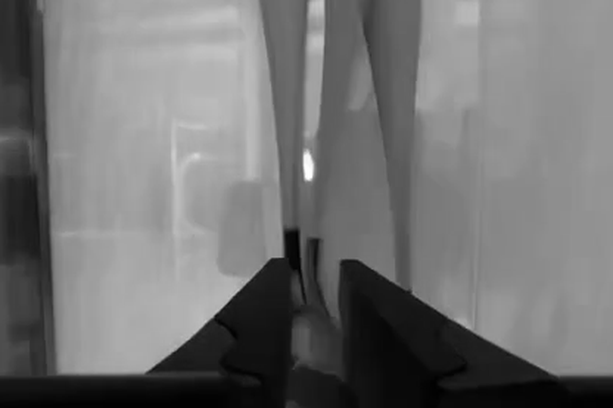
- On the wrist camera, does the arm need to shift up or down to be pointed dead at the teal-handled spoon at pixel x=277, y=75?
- Looks like up.
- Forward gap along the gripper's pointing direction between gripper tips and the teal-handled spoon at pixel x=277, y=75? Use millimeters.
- The teal-handled spoon at pixel x=277, y=75: 33 millimetres.
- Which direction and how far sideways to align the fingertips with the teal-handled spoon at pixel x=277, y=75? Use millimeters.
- It's 8 millimetres left.
